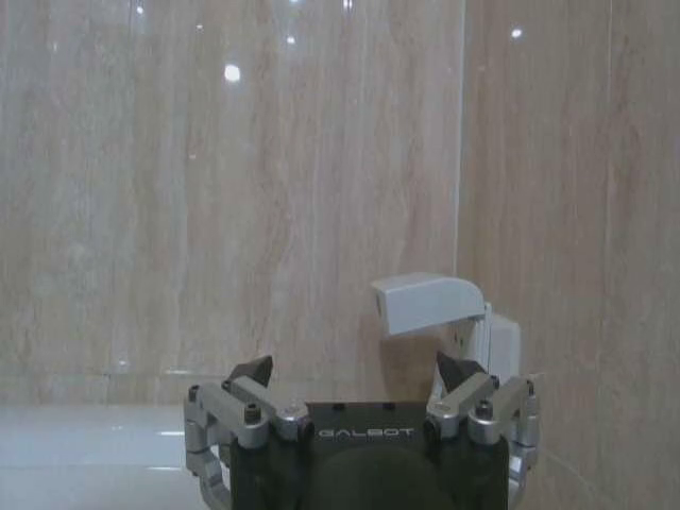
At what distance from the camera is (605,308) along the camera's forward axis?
0.840 feet

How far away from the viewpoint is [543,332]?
0.320 m

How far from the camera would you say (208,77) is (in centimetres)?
47.1

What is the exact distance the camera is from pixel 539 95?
1.087 feet

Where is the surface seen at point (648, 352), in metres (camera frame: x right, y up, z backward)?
(0.203, -0.046, -0.224)

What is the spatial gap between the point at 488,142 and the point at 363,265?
199 millimetres

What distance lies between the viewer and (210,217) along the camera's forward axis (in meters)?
0.458

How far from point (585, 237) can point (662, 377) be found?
92mm

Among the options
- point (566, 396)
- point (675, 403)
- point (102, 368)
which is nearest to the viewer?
point (675, 403)

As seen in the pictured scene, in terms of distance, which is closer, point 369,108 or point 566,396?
point 566,396

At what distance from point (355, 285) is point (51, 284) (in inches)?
15.29

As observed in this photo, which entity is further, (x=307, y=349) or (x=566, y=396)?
(x=307, y=349)

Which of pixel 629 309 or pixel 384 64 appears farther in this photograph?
pixel 384 64

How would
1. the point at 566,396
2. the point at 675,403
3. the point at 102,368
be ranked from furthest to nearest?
the point at 102,368, the point at 566,396, the point at 675,403

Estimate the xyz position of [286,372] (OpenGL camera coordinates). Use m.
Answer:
(-0.076, -0.114, -0.465)

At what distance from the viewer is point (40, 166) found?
16.98 inches

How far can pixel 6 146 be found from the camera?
16.89 inches

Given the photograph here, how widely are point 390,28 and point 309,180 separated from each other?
0.695 feet

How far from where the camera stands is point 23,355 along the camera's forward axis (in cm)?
42.0

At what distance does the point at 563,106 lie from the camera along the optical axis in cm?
30.0

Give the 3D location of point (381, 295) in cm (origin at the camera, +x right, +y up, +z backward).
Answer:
(4.3, -2.9, -36.8)

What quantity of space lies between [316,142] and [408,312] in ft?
0.768

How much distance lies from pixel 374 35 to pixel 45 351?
54.4 centimetres
